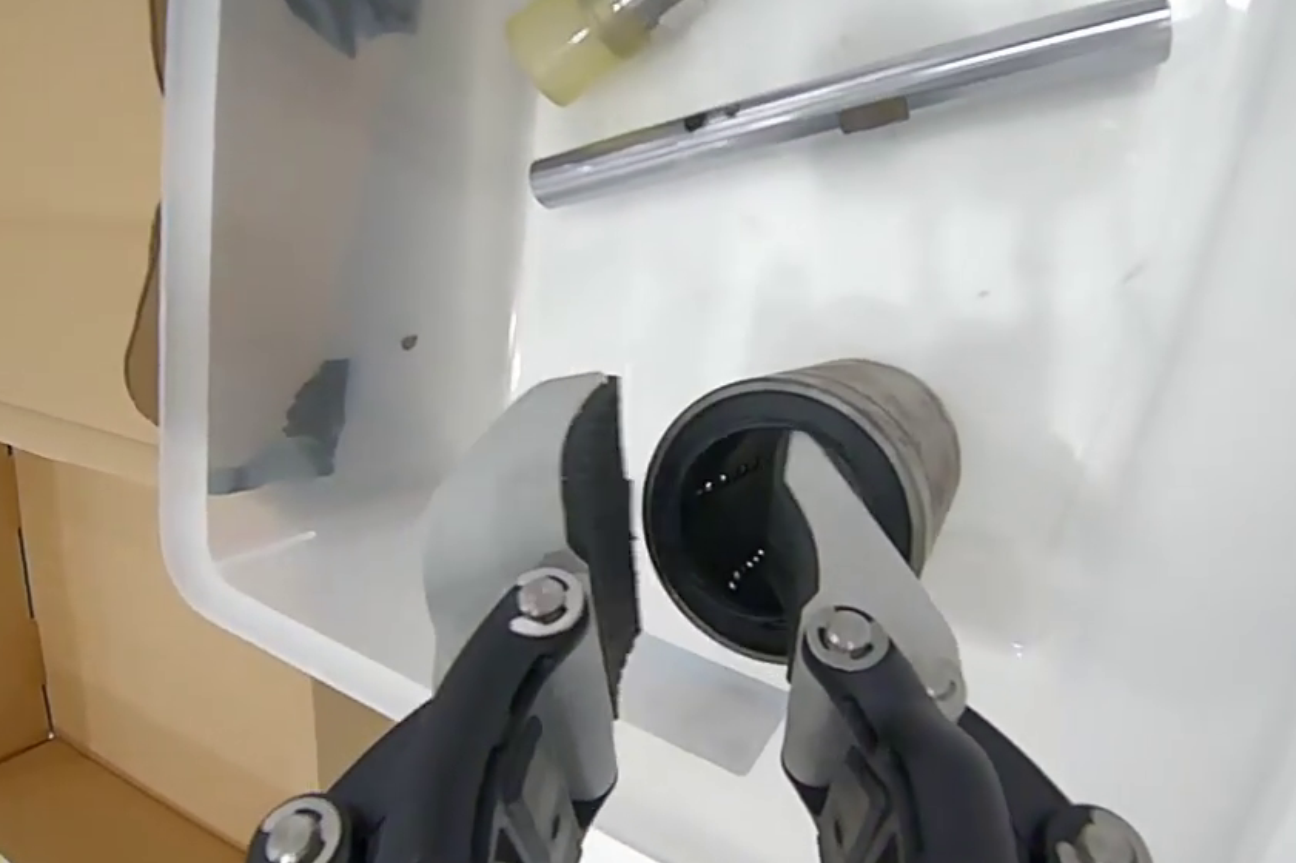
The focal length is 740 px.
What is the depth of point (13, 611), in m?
0.374
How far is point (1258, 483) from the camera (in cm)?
15.4
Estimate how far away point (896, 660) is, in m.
0.087
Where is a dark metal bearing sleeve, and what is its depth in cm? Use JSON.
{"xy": [869, 443], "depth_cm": 12.4}
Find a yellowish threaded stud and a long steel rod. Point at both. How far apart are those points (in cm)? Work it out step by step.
Yellowish threaded stud: at (618, 2), depth ≈ 18.4 cm
Long steel rod: at (852, 102), depth ≈ 16.9 cm
Gap in the image plane ≈ 6.4 cm
Depth gap = 18.4 - 16.9 = 1.5 cm
Distance = √(gap in the image plane² + depth gap²) = √(6.4² + 1.5²) = 6.6 cm
